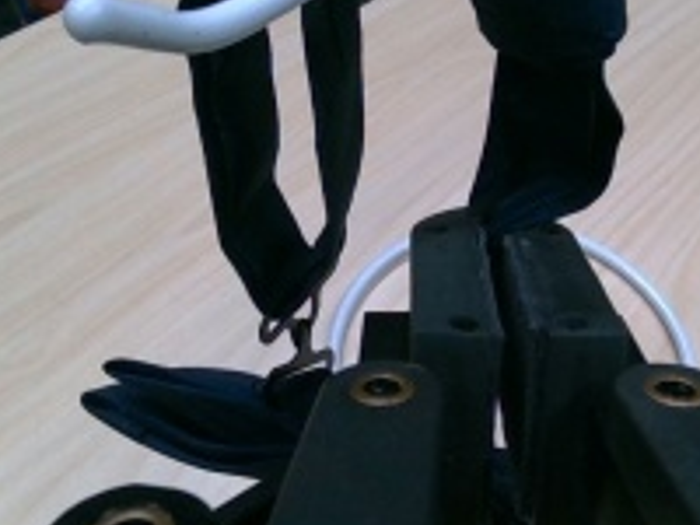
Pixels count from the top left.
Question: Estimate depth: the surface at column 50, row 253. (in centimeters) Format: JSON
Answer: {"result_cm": 32.3}

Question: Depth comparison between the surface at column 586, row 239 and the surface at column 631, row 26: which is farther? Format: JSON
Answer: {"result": "surface at column 631, row 26"}

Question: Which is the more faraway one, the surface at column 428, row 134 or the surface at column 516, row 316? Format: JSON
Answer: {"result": "surface at column 428, row 134"}

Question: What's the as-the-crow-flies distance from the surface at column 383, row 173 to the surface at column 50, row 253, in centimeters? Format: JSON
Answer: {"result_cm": 14.2}

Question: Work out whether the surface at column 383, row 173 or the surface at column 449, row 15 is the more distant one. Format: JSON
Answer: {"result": "surface at column 449, row 15"}

